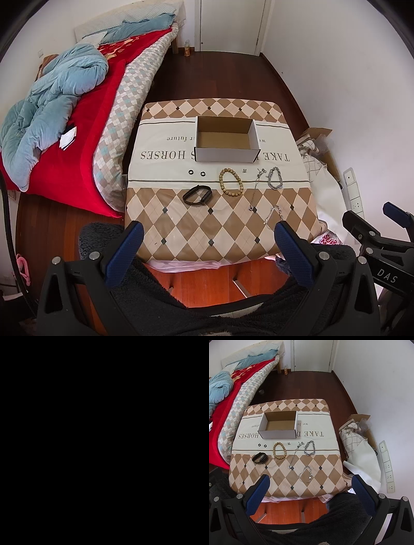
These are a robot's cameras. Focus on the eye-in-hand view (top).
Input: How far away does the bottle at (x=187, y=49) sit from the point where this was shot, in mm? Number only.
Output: 1597
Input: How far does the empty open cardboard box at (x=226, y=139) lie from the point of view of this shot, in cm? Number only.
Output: 50.5
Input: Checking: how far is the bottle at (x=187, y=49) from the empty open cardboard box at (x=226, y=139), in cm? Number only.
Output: 192.4
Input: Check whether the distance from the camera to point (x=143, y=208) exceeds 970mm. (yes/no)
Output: No
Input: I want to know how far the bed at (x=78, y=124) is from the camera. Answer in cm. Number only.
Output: 45.9
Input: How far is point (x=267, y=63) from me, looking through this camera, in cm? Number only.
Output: 161.9
